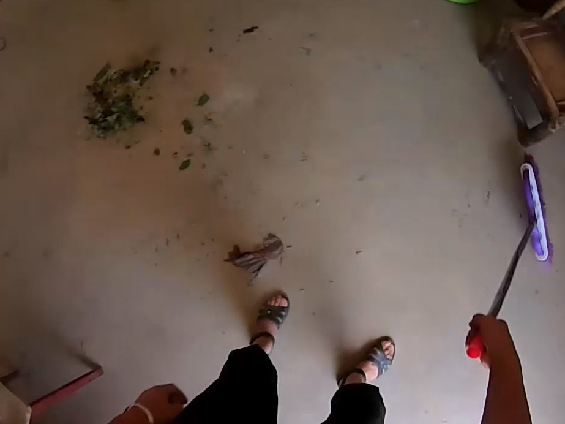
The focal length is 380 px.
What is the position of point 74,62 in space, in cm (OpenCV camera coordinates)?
(-101.9, -78.9, 158.8)

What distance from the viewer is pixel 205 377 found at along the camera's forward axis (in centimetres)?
126.2

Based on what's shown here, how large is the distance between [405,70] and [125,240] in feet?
4.24

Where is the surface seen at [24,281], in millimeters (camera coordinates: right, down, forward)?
(-1230, 321, 1478)

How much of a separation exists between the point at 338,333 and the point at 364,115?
30.35 inches

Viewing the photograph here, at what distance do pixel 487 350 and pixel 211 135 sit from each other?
1187mm

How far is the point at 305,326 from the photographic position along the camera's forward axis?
1.22 metres

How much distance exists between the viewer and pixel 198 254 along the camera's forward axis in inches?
53.26

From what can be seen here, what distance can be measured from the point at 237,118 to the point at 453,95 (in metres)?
0.82

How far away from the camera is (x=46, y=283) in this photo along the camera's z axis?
57.59 inches

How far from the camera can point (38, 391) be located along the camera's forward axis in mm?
1317

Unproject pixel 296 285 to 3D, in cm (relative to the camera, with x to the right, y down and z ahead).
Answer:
(4.9, 24.8, 126.4)

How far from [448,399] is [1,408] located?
144.7cm

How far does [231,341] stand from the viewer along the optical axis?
1281 millimetres

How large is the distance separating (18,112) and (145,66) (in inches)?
34.00

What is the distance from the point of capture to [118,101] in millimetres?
1493

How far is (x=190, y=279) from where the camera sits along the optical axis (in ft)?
4.39

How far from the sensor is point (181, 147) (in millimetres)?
1411
